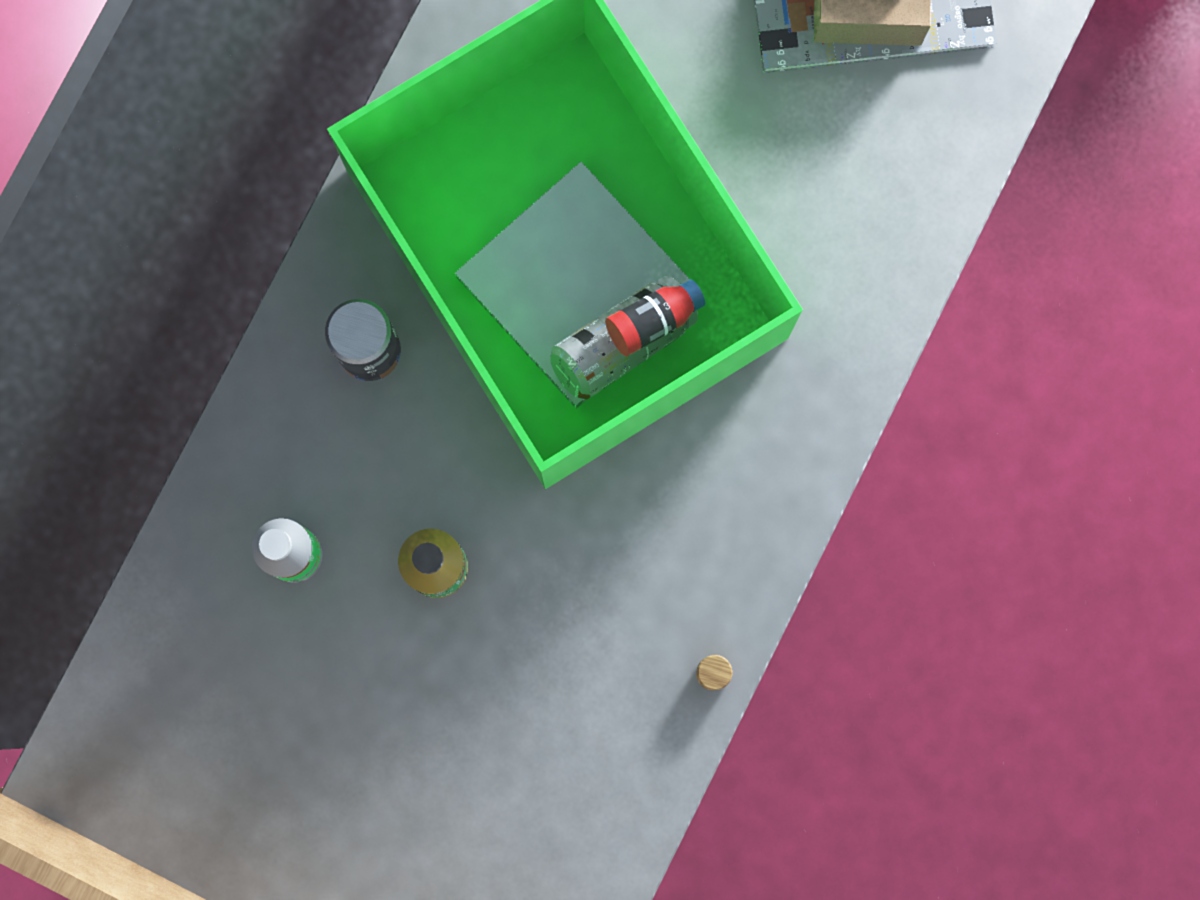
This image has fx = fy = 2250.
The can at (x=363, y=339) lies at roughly 2.23 metres from the camera.
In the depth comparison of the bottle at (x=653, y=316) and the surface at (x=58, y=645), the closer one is the bottle at (x=653, y=316).
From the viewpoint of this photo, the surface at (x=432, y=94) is 2.28 metres away.
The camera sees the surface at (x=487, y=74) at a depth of 2.33 metres.
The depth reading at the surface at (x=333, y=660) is 2.32 metres.
